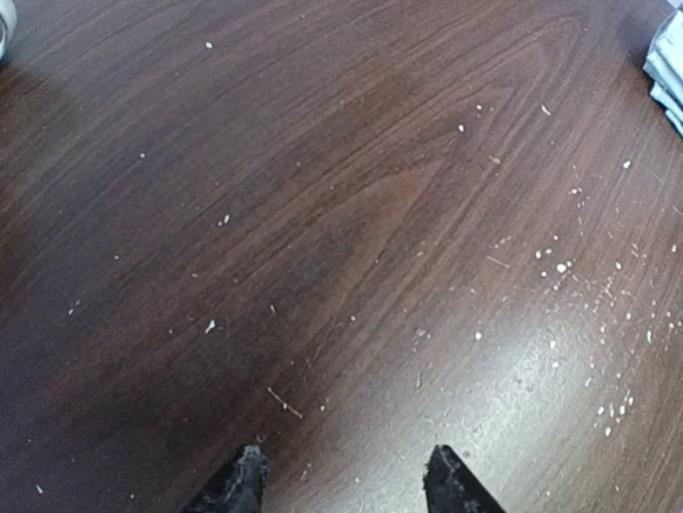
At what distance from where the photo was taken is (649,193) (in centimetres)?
20.7

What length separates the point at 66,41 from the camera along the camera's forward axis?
19.4cm

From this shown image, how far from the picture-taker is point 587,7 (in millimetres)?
262

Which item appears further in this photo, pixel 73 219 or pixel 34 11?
pixel 34 11

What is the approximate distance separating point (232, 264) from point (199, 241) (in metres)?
0.019

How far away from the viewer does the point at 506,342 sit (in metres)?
0.169

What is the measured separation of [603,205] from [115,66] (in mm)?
300

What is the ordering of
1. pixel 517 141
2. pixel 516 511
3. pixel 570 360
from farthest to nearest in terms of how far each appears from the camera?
1. pixel 517 141
2. pixel 570 360
3. pixel 516 511

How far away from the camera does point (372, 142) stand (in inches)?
7.48

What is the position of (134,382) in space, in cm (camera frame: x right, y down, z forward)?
(-8.8, 5.4, 14.7)

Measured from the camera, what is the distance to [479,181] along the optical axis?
191 mm

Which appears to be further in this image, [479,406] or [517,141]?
[517,141]

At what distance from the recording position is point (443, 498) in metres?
0.076

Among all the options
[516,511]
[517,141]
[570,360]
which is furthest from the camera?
[517,141]

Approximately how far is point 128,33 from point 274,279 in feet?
0.615

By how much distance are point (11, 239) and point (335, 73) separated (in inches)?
7.73

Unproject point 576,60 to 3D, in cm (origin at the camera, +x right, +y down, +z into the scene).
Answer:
(17.4, -14.5, 23.4)

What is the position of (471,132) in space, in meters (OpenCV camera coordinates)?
(0.071, -0.067, 0.199)

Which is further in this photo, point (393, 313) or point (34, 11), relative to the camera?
point (34, 11)

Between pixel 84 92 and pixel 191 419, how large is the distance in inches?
7.44

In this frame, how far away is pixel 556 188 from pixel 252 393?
0.187m

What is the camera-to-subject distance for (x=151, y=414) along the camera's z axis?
0.472ft

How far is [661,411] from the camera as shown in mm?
166
